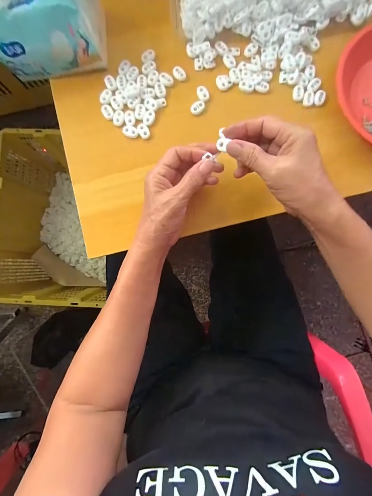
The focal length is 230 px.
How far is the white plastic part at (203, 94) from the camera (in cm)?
34.3
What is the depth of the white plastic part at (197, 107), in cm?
34.0
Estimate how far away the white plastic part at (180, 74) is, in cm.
34.5
